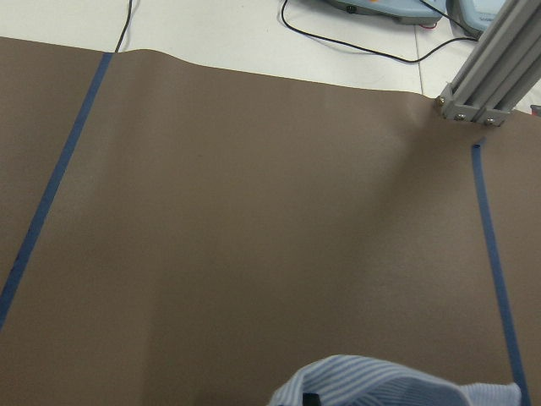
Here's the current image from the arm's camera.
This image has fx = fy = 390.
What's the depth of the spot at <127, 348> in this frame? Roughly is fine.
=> 29 cm
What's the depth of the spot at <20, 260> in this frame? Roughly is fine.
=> 31 cm
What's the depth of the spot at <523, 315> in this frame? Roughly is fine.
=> 33 cm
